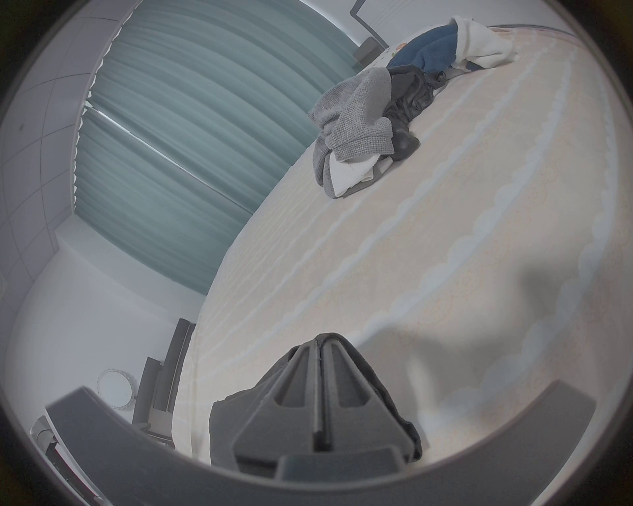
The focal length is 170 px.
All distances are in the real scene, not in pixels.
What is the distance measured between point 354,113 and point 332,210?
149 millimetres

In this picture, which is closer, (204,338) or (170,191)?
(204,338)

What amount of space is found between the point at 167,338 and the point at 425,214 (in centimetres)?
283.1

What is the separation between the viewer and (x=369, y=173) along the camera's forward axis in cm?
21.6

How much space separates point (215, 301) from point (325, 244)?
0.691 metres

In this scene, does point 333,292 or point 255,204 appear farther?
point 255,204

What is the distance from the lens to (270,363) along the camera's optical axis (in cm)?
19.8

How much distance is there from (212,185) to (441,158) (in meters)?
1.705

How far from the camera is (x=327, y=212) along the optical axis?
0.939 ft

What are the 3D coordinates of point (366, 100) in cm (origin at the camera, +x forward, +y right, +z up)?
(17.3, 6.6, 19.9)

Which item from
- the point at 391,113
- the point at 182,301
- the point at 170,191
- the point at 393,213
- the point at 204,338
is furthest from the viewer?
the point at 182,301

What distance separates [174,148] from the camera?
107.2cm

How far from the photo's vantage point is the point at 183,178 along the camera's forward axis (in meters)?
1.256

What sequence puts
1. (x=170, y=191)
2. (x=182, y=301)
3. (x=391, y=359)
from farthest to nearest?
1. (x=182, y=301)
2. (x=170, y=191)
3. (x=391, y=359)

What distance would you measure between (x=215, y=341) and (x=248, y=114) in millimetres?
1481

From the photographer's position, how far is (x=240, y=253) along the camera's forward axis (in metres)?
0.783

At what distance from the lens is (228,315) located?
17.28 inches

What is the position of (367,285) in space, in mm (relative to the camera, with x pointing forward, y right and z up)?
(151, 47, -30)

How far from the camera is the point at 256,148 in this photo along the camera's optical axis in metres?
1.221

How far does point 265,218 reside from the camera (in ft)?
2.370

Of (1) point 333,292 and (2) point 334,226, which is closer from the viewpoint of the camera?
(1) point 333,292

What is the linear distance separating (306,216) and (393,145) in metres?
0.216

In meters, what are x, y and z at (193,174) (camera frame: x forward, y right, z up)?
(1.253, -1.106, 0.713)
